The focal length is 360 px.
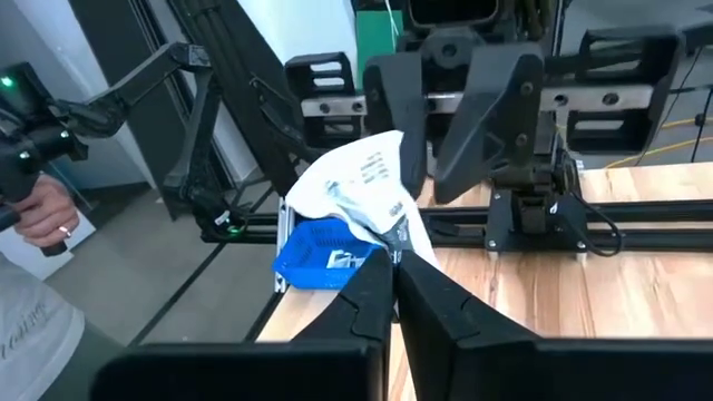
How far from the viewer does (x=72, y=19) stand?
234.7 cm

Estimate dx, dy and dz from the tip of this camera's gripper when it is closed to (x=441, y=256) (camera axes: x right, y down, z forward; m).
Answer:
(0.107, 0.064, 0.425)

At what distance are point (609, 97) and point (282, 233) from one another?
50.2 cm

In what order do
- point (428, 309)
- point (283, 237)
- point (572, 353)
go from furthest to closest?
1. point (283, 237)
2. point (428, 309)
3. point (572, 353)

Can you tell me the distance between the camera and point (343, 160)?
0.394 ft

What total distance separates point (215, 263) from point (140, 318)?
18.12 inches

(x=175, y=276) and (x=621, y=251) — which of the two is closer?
(x=621, y=251)

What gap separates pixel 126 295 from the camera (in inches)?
82.71

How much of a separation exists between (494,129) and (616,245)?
1.290 ft

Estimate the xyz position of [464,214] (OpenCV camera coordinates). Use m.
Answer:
(0.158, 0.021, 0.560)

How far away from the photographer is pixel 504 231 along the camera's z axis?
1.644 feet

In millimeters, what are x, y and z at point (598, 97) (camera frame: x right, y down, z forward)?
(110, -48, 166)

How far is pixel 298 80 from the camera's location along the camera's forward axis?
20.9 centimetres

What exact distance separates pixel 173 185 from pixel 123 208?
323.7cm

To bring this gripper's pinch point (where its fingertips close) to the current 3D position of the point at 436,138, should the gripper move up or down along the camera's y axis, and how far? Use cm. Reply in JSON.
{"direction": "up", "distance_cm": 5.3}

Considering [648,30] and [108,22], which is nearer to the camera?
[648,30]

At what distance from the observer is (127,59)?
7.459ft

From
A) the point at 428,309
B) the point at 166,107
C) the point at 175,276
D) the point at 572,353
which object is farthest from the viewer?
the point at 166,107

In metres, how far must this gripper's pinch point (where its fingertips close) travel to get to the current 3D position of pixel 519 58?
0.108

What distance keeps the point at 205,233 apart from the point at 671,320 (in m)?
0.744

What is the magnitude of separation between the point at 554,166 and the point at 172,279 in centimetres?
220.5

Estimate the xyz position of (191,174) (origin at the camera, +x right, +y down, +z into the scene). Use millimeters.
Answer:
(-311, -48, 652)

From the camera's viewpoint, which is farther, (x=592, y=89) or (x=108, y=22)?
(x=108, y=22)

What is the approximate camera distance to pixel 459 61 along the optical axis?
0.595 feet

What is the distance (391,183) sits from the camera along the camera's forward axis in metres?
0.120

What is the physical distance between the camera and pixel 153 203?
3.193 meters

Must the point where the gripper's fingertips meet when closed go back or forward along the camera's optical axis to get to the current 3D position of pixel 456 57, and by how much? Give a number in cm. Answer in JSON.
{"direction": "forward", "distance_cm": 7.2}
